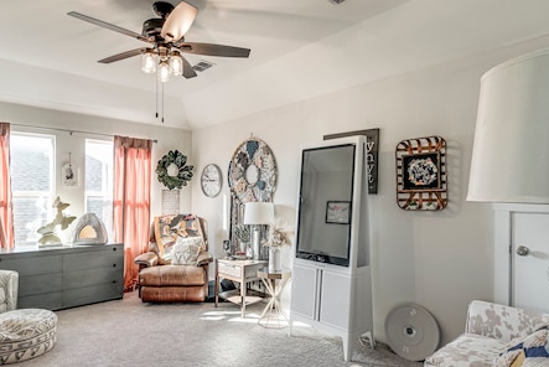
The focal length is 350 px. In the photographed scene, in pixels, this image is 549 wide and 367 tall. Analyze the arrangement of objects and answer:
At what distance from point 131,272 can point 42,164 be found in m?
1.88

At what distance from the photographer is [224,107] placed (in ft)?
16.0

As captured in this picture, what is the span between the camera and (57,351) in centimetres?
286

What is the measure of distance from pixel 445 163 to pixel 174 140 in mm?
3996

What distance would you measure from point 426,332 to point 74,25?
12.7 feet

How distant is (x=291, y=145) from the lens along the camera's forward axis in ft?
13.9

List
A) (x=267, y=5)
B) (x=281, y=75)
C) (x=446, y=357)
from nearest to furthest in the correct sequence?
(x=446, y=357)
(x=267, y=5)
(x=281, y=75)

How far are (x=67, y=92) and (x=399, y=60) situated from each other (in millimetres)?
3727

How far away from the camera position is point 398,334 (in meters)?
3.11

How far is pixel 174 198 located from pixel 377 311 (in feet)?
11.5

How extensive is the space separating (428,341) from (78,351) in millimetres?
2965

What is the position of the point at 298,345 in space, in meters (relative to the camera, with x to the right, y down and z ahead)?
(0.21, 1.50, 3.23)

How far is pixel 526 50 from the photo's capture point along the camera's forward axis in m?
2.68

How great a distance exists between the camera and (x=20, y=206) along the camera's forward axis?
4122 mm

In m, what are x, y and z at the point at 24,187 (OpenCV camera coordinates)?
(-3.13, 0.06, 4.15)

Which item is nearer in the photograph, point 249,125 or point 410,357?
point 410,357

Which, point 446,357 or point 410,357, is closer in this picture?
point 446,357

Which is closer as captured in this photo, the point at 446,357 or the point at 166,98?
the point at 446,357

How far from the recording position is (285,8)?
107 inches

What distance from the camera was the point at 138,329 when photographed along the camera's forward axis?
3.44m

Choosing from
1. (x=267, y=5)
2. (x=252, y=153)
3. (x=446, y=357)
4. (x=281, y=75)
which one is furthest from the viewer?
(x=252, y=153)

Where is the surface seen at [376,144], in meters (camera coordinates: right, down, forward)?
(0.94, -0.36, 3.41)

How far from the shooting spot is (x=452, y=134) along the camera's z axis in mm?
2944
